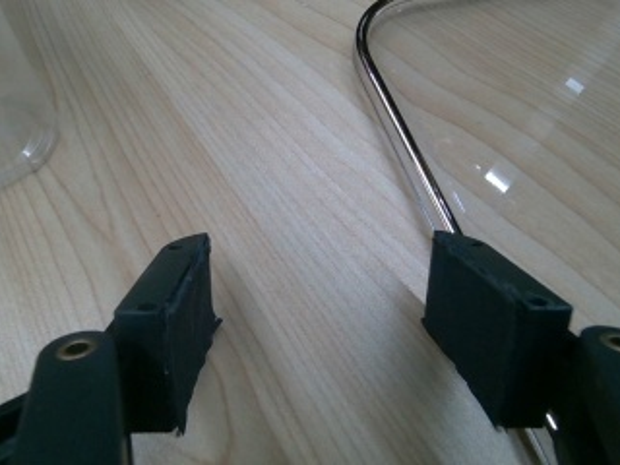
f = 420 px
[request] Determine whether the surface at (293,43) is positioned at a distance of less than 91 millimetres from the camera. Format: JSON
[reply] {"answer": false}
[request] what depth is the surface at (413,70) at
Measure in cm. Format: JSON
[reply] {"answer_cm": 15.7}
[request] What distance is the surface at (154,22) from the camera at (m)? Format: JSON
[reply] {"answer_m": 0.170}
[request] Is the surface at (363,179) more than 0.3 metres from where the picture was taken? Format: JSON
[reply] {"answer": false}
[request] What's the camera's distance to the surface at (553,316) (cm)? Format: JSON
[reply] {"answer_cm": 6.5}
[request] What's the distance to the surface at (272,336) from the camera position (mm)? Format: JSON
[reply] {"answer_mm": 104}
